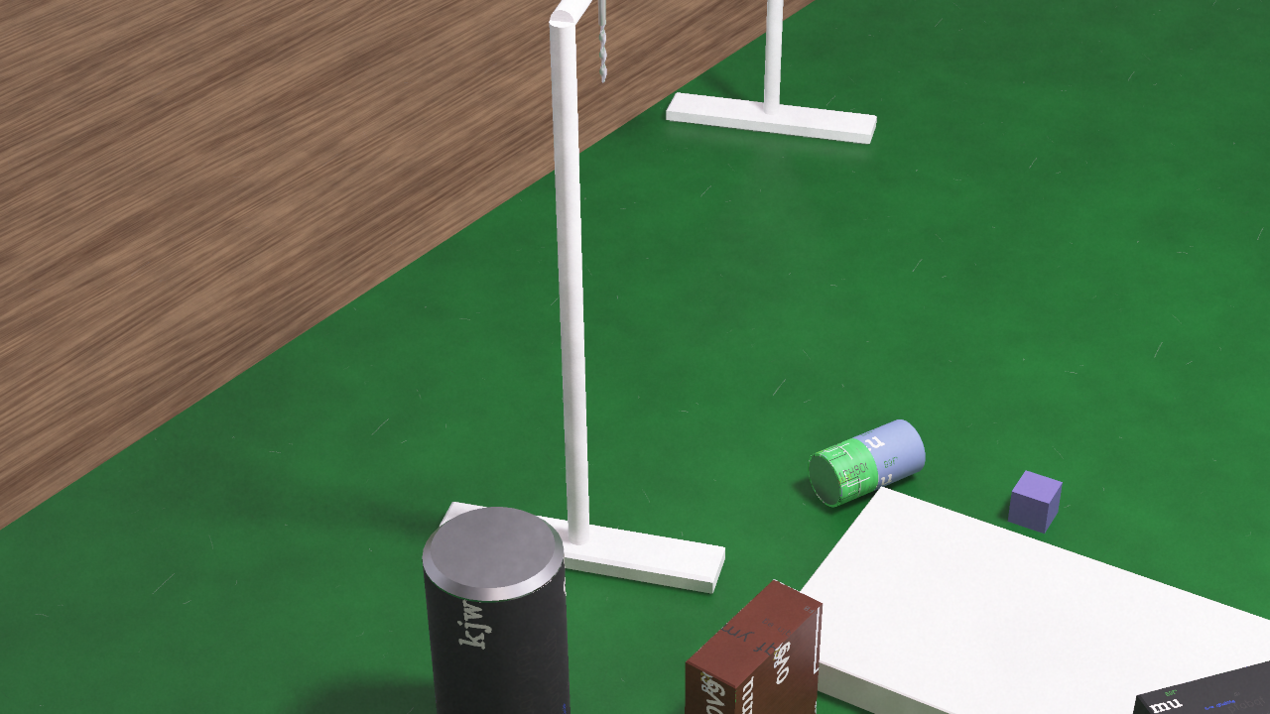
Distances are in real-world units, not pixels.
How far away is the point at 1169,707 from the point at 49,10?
277.6 centimetres

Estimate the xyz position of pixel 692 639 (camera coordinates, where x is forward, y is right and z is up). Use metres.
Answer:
(1.009, 0.030, -0.150)

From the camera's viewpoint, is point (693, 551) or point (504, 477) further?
point (504, 477)

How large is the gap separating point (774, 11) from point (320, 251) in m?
1.205

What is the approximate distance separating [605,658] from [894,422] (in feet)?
0.770

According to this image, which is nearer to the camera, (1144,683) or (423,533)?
(1144,683)

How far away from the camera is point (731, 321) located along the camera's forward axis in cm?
125.6

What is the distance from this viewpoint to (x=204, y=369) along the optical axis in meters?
2.283

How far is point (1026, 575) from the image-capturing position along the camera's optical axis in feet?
3.334

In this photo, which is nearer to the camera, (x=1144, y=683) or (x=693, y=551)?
(x=1144, y=683)

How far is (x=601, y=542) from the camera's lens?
3.464 feet

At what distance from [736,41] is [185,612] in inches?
83.42

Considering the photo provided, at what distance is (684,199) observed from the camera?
4.553ft

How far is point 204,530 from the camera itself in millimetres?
1086

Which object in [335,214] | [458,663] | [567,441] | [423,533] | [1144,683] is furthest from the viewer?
[335,214]

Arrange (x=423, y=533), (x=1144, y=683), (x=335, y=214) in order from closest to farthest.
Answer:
1. (x=1144, y=683)
2. (x=423, y=533)
3. (x=335, y=214)

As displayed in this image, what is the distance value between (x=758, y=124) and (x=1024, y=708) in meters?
0.644

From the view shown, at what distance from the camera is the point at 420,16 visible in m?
3.095

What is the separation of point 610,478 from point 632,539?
7.2 cm

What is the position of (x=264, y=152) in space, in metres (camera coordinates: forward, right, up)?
(2.724, -0.530, 0.293)

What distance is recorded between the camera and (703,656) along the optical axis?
2.877 feet

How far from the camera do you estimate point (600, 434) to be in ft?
3.795

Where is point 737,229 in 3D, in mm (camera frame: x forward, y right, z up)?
(1353, 73, 91)
